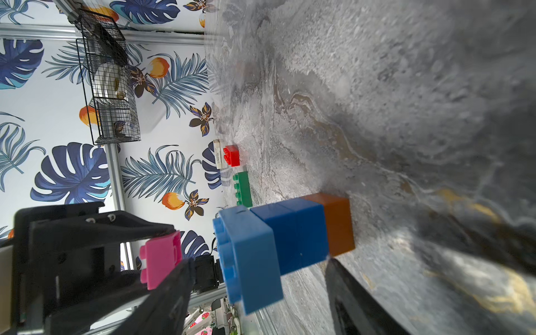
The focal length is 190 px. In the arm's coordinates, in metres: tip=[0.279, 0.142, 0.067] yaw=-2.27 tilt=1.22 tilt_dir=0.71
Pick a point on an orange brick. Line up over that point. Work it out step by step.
Orange brick: pixel (338, 223)
Going straight down, the gripper lands at: (314, 253)
Error right in the image ≈ -0.008 m (measured in the arm's xy plane; from this camera angle, the point appears right of the landing spot)
Error up in the image ≈ 0.008 m
Image right, in the arm's axes = (cos(yaw), sin(yaw)) = (cos(-2.27), sin(-2.27)) = (-0.644, -0.765)
Image up, in the arm's axes = (-sin(yaw), cos(yaw)) = (0.765, -0.644)
Move = error right × image right + error up × image up = -0.008 × (-0.644, -0.765) + 0.008 × (0.765, -0.644) = (0.011, 0.001) m
Goal = tip + move = (0.279, 0.142) + (0.011, 0.001) = (0.290, 0.143) m
Distance to move = √(0.011² + 0.001²) = 0.011 m
Lined up before moving (within 0.02 m)? 0.011 < 0.02, so yes
